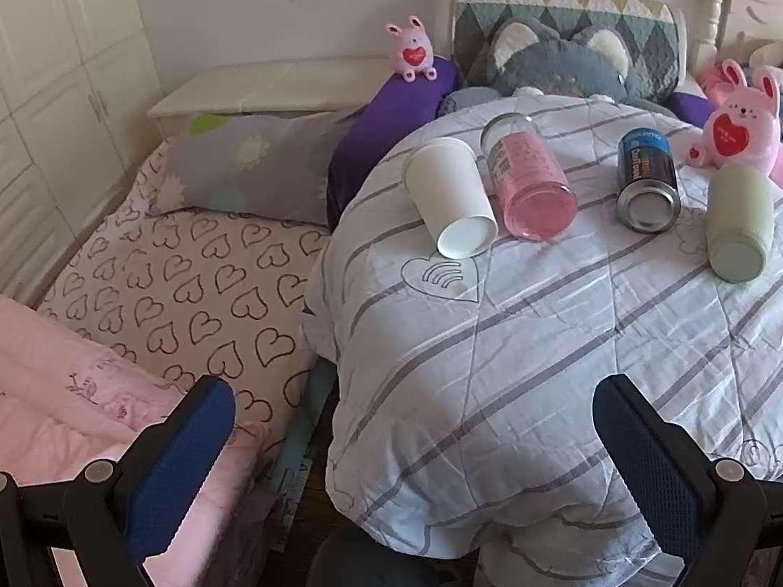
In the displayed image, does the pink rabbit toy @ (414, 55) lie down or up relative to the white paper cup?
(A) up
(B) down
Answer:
A
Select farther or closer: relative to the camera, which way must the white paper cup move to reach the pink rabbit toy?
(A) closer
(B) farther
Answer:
B
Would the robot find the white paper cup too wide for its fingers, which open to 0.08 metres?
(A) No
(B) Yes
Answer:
A
